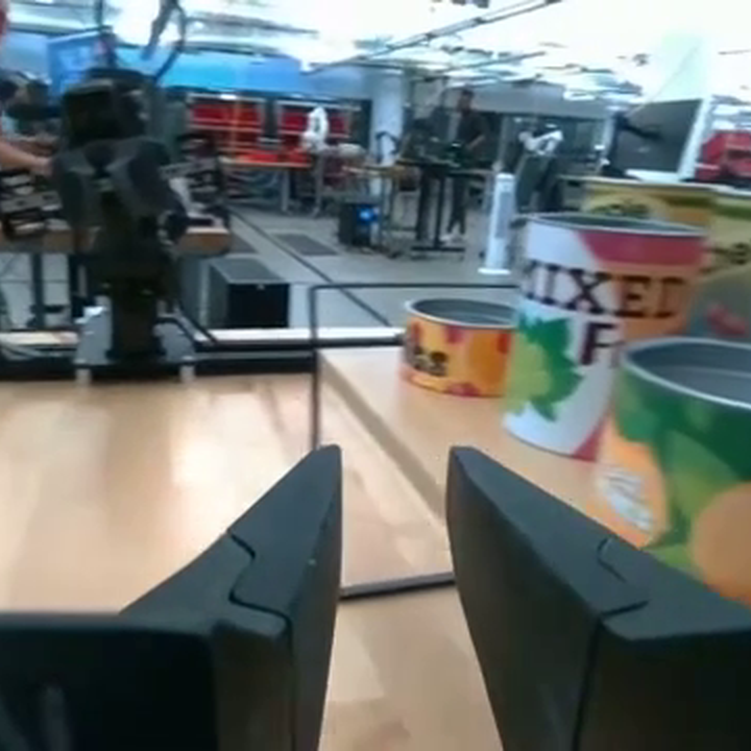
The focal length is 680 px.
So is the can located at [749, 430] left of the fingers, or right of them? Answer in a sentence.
The can located at [749, 430] is positioned to the gripper's right.

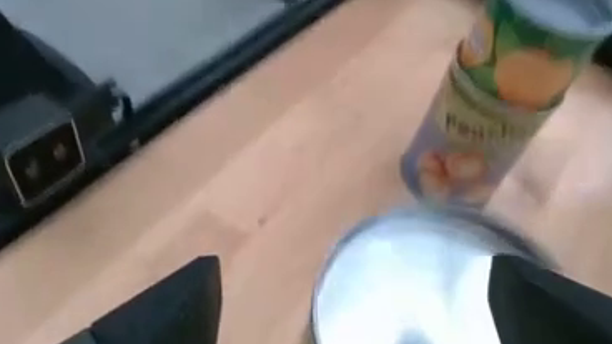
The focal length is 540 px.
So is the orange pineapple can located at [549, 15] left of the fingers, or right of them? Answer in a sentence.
The orange pineapple can located at [549, 15] is positioned to the gripper's right.

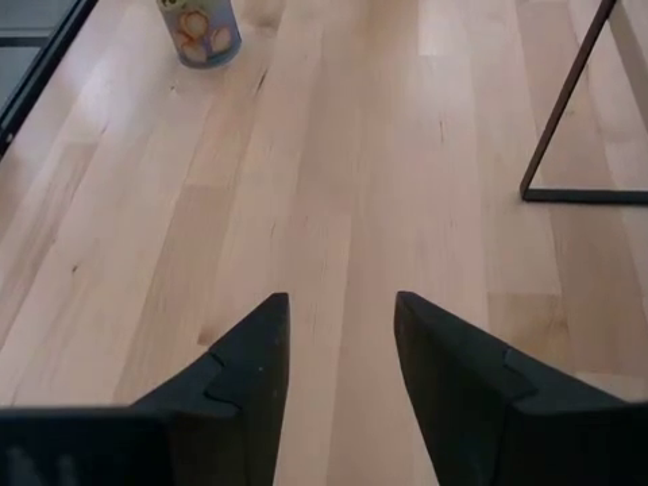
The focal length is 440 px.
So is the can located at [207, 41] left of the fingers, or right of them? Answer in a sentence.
The can located at [207, 41] is positioned to the gripper's left.

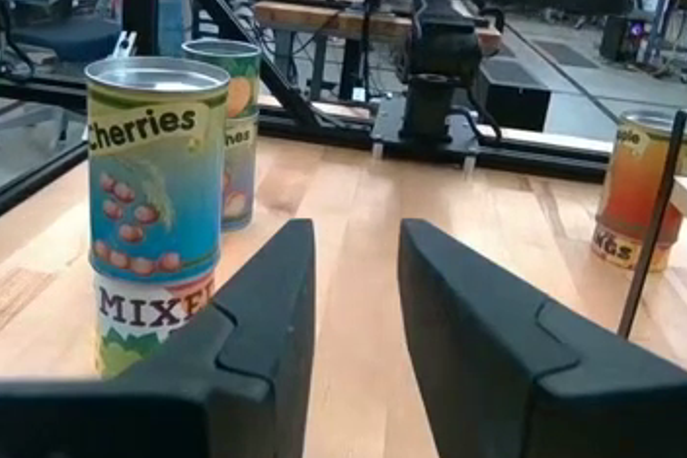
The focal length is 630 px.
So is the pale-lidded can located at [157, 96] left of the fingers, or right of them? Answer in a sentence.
The pale-lidded can located at [157, 96] is positioned to the gripper's left.

